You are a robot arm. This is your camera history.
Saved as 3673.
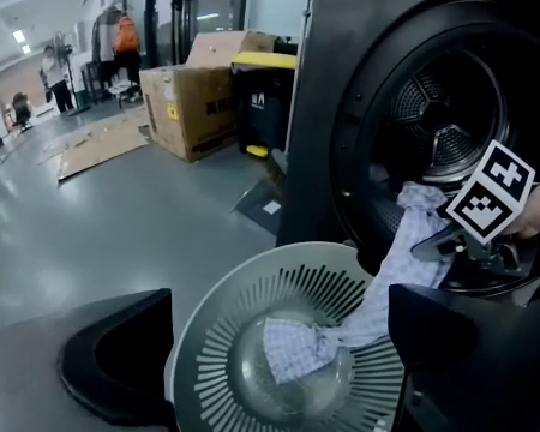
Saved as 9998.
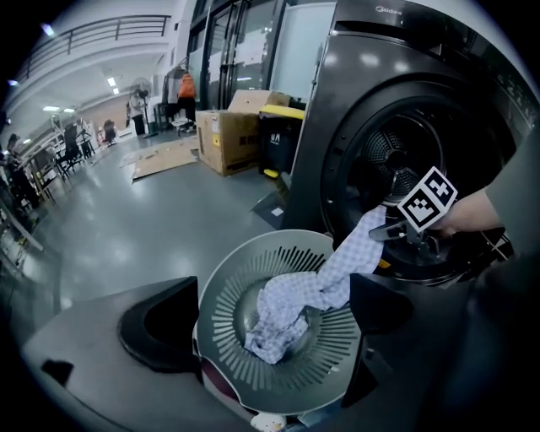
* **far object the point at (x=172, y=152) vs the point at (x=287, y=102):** The point at (x=172, y=152).
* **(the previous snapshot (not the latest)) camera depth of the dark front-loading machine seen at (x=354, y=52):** 6 inches.
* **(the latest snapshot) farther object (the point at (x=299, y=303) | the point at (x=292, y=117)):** The point at (x=292, y=117).
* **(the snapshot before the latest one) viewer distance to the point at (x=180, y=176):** 33 inches.
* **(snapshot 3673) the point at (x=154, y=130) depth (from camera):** 39 inches.
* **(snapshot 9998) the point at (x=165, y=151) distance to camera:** 50 inches.
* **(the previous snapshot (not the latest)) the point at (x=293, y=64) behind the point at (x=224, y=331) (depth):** 11 inches.
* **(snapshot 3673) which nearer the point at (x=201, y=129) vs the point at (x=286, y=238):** The point at (x=286, y=238).
